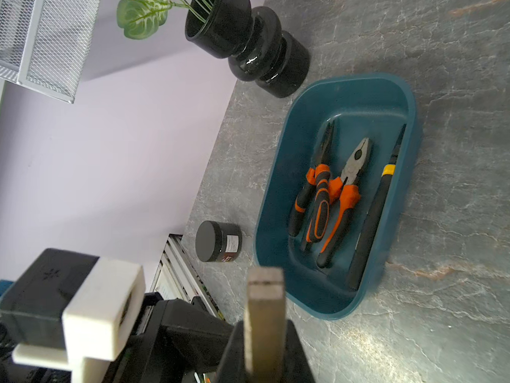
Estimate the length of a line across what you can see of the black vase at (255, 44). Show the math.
True size ≈ 17.0 cm
Edge pixels: (211, 10), (303, 80)
Apparent size = √((303 - 211)² + (80 - 10)²) = 116 px
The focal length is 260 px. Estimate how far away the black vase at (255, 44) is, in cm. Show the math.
Distance from the camera = focal length × true size / apparent size = 260 × 17.0 / 116 = 38.1 cm
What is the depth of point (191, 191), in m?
0.689
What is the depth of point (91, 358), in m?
0.117
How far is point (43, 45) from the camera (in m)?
0.322
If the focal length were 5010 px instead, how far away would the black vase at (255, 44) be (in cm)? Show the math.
Distance from the camera = focal length × true size / apparent size = 5010 × 17.0 / 116 = 734.2 cm
